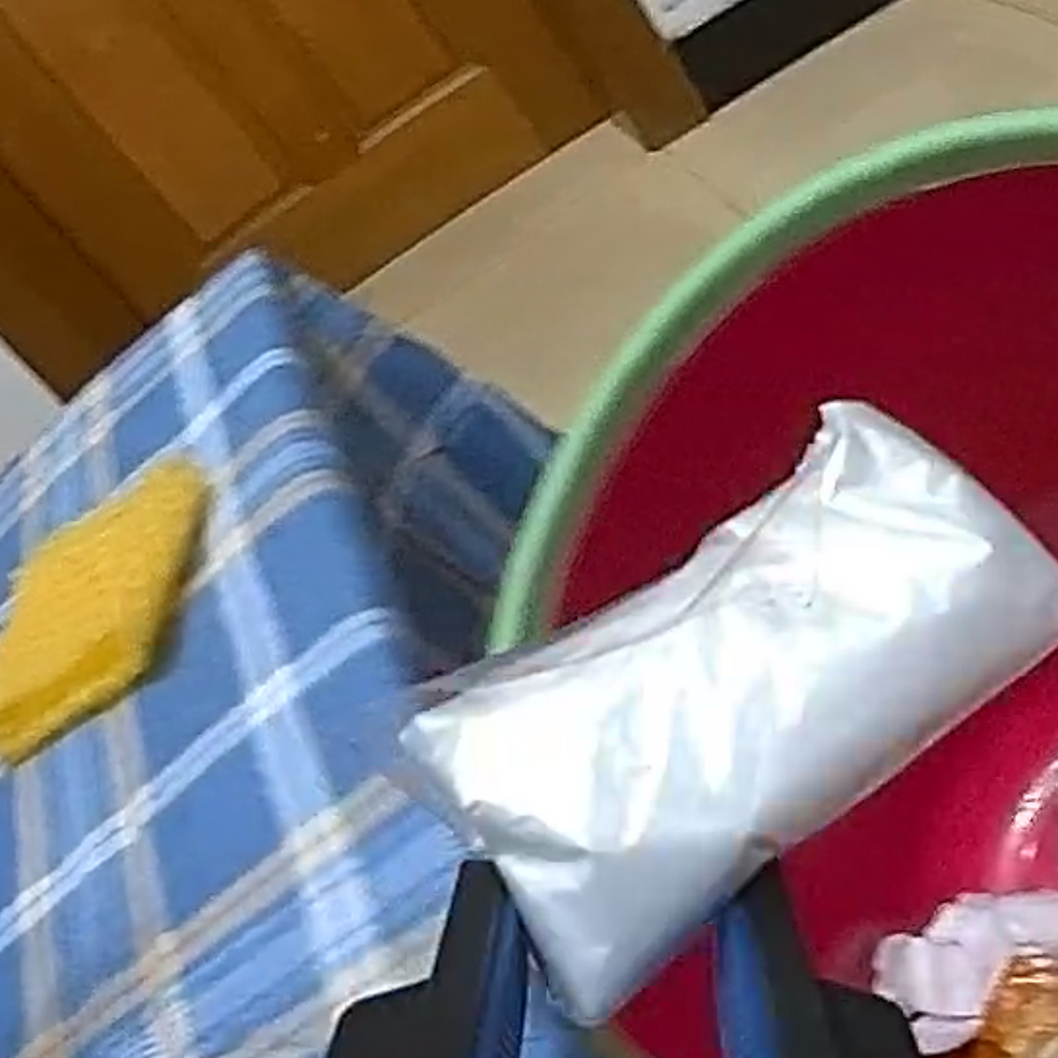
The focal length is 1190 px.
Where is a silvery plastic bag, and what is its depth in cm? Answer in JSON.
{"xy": [634, 758], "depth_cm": 10.7}
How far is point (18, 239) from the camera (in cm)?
148.4
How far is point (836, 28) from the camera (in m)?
1.55
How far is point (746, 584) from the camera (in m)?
0.11
